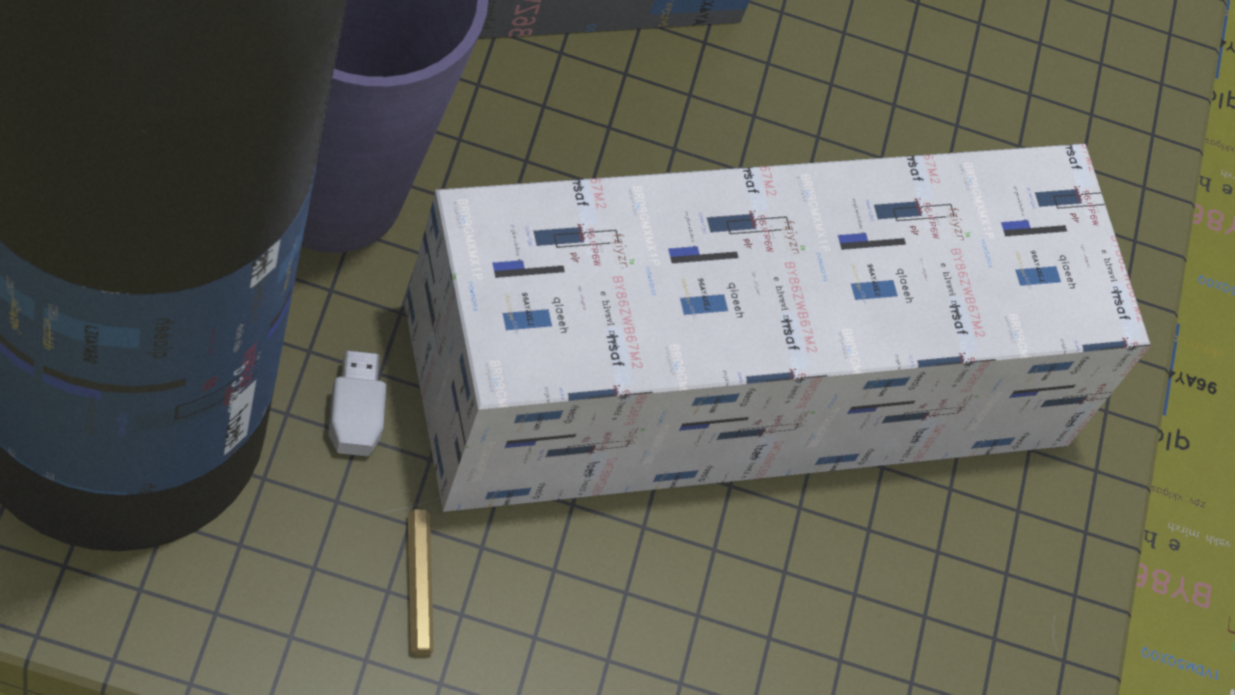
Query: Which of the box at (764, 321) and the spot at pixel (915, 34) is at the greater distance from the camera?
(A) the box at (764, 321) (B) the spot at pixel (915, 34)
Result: B
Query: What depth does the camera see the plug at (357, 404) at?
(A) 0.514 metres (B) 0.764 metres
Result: B
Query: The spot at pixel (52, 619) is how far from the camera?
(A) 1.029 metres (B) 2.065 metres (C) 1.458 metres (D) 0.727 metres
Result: D
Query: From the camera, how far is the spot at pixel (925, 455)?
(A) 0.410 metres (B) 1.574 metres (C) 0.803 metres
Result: C
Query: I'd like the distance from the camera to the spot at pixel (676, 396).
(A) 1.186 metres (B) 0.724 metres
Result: B
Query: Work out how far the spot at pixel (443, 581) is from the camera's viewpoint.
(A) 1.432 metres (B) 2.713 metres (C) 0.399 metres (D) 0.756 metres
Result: D
